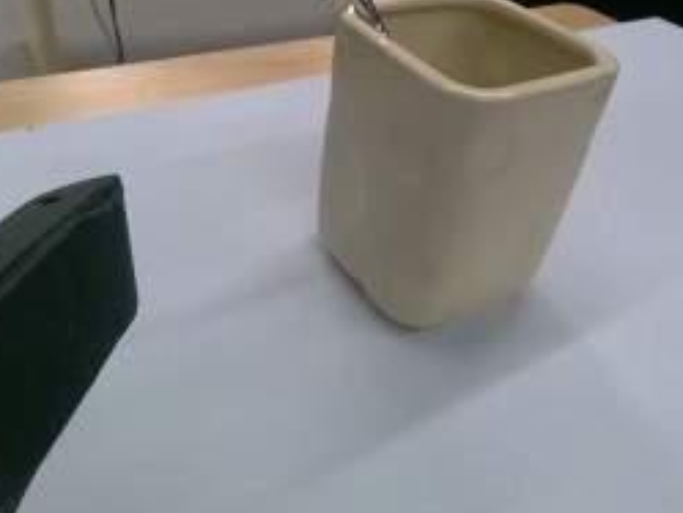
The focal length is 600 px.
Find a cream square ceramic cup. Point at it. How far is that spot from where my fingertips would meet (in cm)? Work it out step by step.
Where the fingertips would meet: pixel (418, 200), depth ≈ 11.2 cm
Cream square ceramic cup: pixel (467, 100), depth ≈ 17.2 cm
Forward = object depth - fingertip depth = 17.2 - 11.2 = 6.0 cm
Right of the fingertips ≈ 2.0 cm
Down from the fingertips ≈ -2.8 cm
Straight-line distance = √(forward² + right² + down²) = √(6.0² + 2.0² + (-2.8)²) = 6.9 cm
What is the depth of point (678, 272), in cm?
29.1
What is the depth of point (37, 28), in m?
1.564
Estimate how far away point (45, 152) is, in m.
0.305
